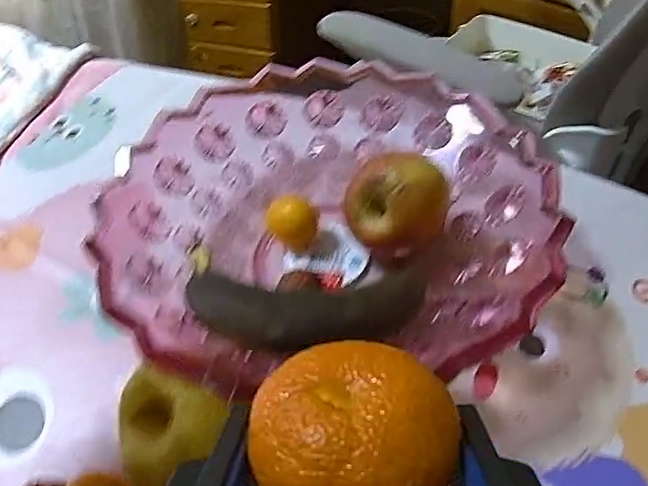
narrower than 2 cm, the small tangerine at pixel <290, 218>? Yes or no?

no

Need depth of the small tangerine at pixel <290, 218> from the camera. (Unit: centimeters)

~31.7 cm

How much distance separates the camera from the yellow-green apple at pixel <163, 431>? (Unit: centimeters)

~20.7 cm

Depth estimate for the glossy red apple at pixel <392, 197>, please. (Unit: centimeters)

~28.7 cm

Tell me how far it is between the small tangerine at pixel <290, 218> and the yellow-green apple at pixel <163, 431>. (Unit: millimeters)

~158 mm

